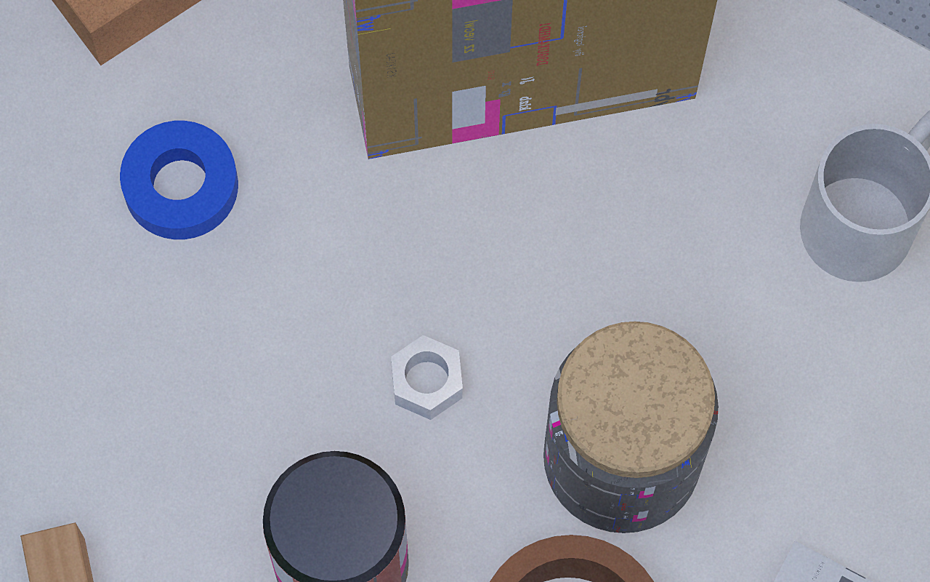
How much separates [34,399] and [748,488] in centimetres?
40.8

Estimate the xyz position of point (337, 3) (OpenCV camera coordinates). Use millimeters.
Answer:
(-76, -172, 1560)

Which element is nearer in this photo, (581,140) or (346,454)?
(346,454)

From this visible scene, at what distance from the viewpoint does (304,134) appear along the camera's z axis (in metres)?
1.53

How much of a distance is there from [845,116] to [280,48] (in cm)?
33.8

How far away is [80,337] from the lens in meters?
1.49

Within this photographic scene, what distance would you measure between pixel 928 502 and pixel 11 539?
514mm

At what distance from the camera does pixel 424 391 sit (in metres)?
1.48

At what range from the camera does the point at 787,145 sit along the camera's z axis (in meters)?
1.53

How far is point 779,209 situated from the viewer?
151.8 cm

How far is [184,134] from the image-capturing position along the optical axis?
4.960ft

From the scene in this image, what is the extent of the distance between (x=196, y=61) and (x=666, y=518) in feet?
1.28

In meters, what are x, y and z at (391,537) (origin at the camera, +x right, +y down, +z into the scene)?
(-0.038, 0.127, 1.341)

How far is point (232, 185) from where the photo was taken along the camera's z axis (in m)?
1.50

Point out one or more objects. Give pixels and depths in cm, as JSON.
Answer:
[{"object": "can", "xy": [336, 521], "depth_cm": 134.4}]

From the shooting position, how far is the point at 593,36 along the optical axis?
56.09 inches

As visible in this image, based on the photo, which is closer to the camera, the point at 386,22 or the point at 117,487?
the point at 386,22

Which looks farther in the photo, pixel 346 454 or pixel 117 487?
pixel 117 487
